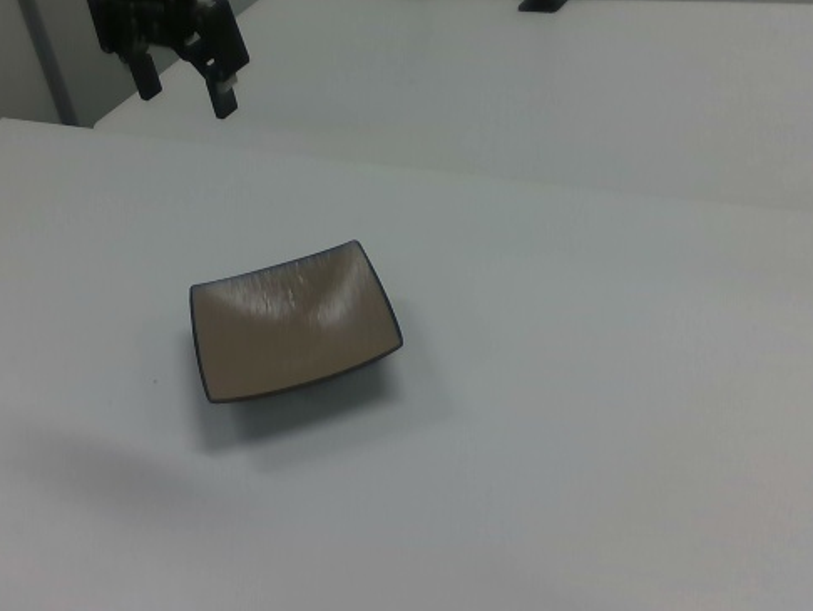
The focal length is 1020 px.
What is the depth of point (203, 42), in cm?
81.6
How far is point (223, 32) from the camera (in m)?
0.788
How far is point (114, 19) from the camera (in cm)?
86.5
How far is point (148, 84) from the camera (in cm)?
89.1
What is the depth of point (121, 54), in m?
0.870
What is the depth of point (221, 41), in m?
0.788
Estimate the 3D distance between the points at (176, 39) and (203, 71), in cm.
3.3
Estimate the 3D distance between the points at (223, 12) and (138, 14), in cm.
8.0
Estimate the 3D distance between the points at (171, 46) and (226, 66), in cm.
5.2
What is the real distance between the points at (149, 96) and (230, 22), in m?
0.139
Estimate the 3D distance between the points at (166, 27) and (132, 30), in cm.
3.8
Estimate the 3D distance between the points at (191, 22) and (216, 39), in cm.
4.3
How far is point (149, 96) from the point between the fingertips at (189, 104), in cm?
4.4
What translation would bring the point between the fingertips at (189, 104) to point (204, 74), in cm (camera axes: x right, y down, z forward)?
2.0, -1.8, -6.0
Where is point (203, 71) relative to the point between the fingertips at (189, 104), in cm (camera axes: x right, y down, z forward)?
1.9, -2.0, -6.1
